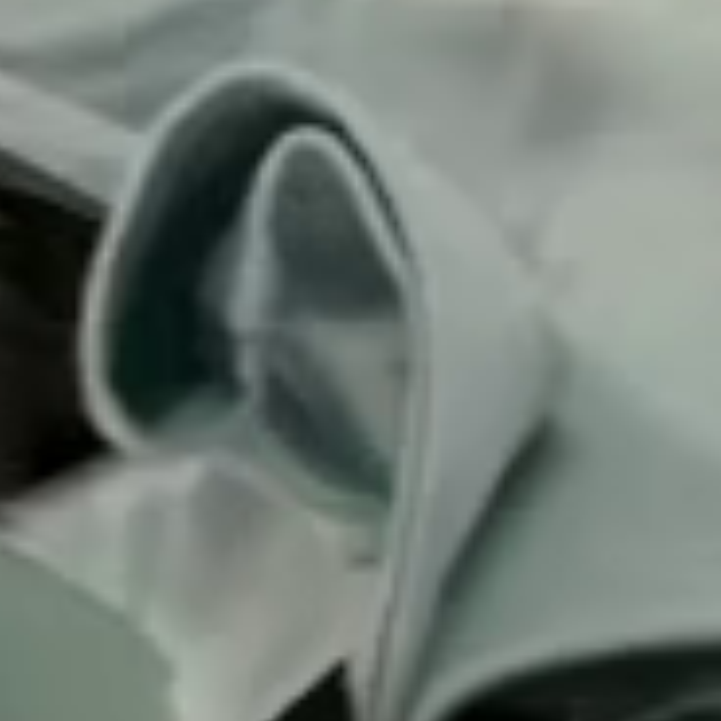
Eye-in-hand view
What's the z-distance of pixel 670,74 from the camera?
Answer: 41.4cm
Please estimate how far pixel 646,50 lies from pixel 599,11.
Answer: 1.6cm
Along the viewing direction, how far away is pixel 670,35?
Answer: 41.6cm
How much distance lies between pixel 670,35 and pixel 662,19, point to point?
Answer: 0.4cm
what's the real distance pixel 670,74 to pixel 442,3
Answer: 6.3cm
what depth is pixel 662,19 at
Answer: 41.7cm
is the camera less than 30cm away from pixel 442,3
(yes/no)
Answer: No
